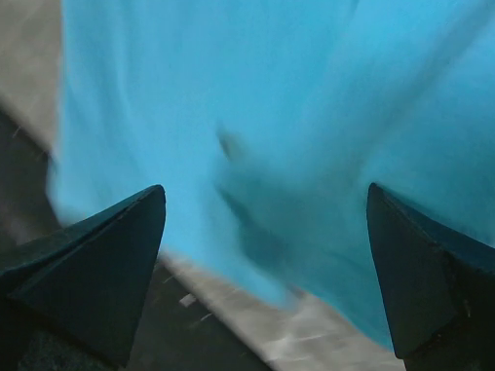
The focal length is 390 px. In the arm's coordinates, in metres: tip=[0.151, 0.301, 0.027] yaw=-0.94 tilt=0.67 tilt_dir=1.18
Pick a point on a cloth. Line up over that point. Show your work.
Cloth: at (264, 66)
Spot straight below the gripper: (279, 181)
Gap right in the image ≈ -0.007 m
Gap up in the image ≈ 0.047 m
Image right, in the arm's axes = (cos(yaw), sin(yaw)) = (cos(-0.94), sin(-0.94)) = (0.590, -0.808)
Image up, in the arm's axes = (-sin(yaw), cos(yaw)) = (0.808, 0.590)
Move = gap right × image right + gap up × image up = -0.007 × (0.590, -0.808) + 0.047 × (0.808, 0.590) = (0.034, 0.033) m
Target = tip + move = (0.151, 0.301) + (0.034, 0.033) = (0.185, 0.334) m
Length of the move = √(0.034² + 0.033²) = 0.047 m
Lined up before the move (within 0.02 m)? 0.047 ≥ 0.02, so no
